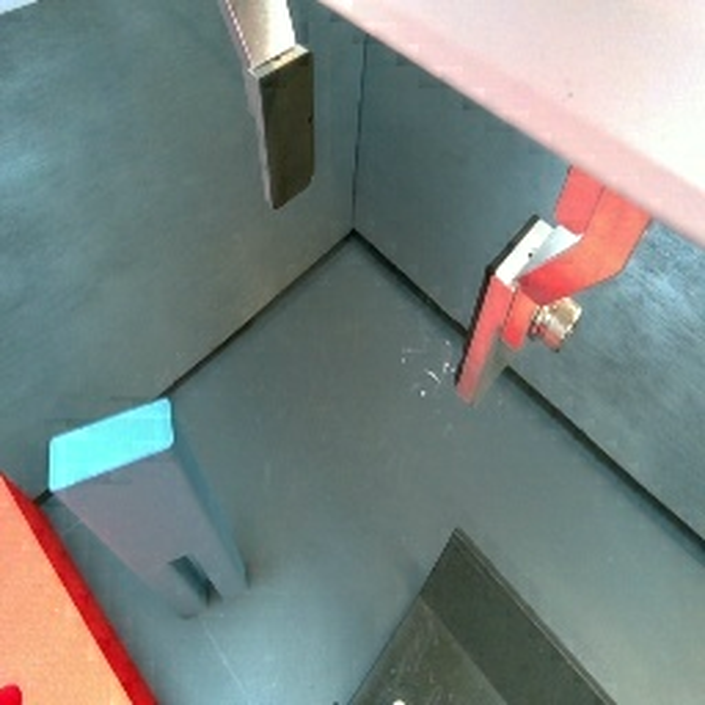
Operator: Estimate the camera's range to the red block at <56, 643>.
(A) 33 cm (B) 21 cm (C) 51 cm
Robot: B
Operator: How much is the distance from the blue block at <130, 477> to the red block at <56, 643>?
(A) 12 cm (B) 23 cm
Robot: A
